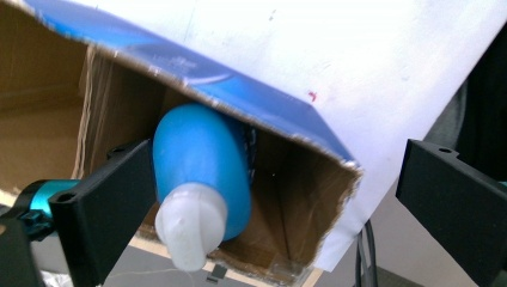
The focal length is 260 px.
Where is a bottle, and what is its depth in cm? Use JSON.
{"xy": [199, 162], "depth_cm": 13.1}
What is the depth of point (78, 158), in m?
0.139
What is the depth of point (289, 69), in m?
0.282
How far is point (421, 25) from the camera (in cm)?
26.6
